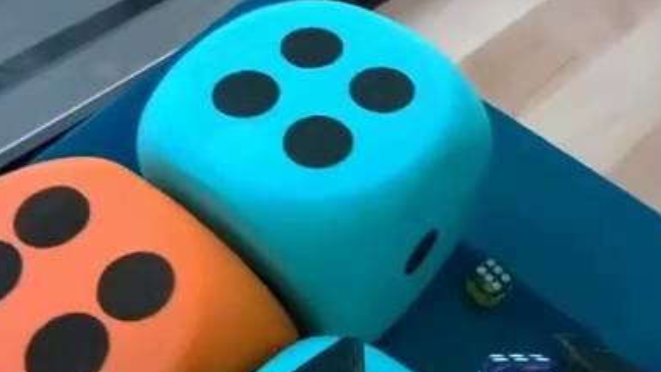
### To line the hand up with the foam dice @ 315,126, how far left or right, and how far up or down?
34 millimetres left and 39 millimetres up, then it's aligned.

### If I wanted my jaws lined up with the blue tray @ 622,279, how far would I slide sideways?
58 millimetres right, approximately.

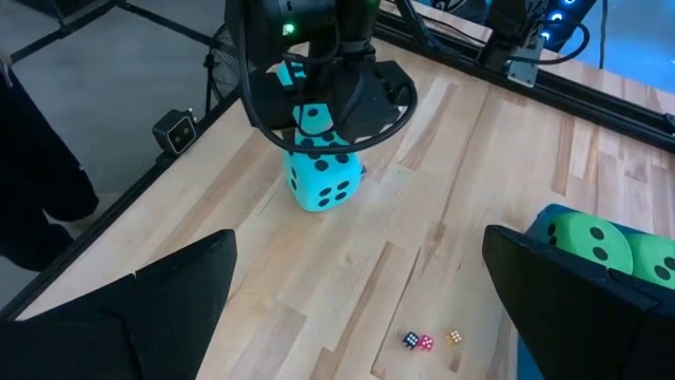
### To line the hand up with the dice @ 411,339, how far left or right, and how far up or down?
75 millimetres right and 239 millimetres down, then it's aligned.

### If I wanted my jaws lined up with the green die @ 584,235, how far would I slide sideways?
280 millimetres right, approximately.

